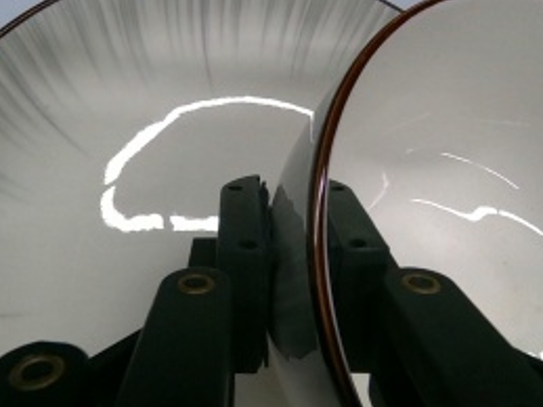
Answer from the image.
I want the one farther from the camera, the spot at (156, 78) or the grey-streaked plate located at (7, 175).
The spot at (156, 78).
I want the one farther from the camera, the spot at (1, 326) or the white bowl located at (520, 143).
The white bowl located at (520, 143).
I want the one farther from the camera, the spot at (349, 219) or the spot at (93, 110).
The spot at (93, 110).
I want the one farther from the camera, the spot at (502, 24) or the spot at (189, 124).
The spot at (189, 124).
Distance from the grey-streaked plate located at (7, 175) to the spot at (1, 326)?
36 millimeters.
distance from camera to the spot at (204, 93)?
140 millimeters.
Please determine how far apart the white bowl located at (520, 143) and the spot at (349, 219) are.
90 millimeters.
